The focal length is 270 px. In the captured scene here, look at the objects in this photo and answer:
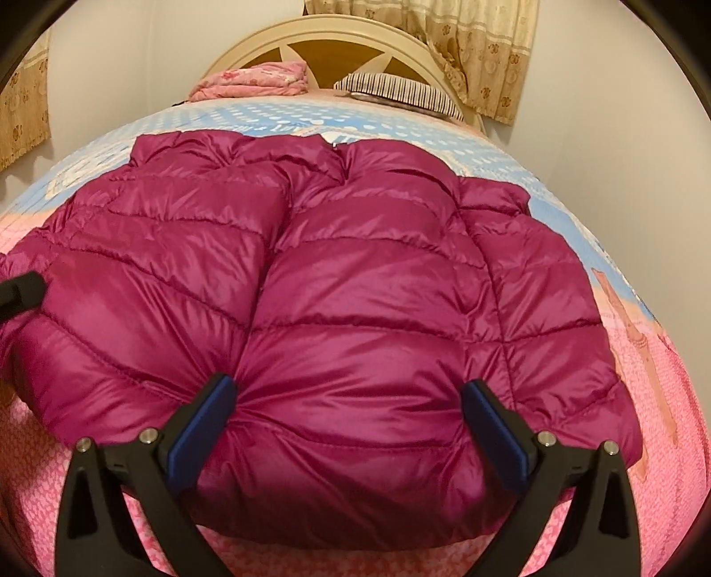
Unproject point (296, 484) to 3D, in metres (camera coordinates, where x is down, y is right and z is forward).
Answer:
(0.062, -0.018, 0.076)

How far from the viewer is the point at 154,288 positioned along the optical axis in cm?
10.6

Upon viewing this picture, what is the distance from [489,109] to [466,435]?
1768 millimetres

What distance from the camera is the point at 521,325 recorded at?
0.121 metres

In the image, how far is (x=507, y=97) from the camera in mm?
1069

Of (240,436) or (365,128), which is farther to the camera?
(365,128)

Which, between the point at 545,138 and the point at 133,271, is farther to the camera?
the point at 545,138

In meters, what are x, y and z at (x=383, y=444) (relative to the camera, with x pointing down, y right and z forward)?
(0.050, 0.012, 0.086)

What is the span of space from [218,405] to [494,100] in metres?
1.818

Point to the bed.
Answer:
(666, 399)

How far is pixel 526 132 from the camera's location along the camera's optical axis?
1218 mm

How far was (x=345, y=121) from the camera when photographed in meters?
0.540

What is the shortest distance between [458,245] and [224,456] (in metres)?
0.160

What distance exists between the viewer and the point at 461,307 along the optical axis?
0.126 metres

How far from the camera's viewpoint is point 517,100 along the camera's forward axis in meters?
1.069

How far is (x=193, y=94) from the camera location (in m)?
0.889

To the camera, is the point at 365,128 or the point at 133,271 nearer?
the point at 133,271

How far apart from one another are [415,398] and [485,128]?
6.035ft
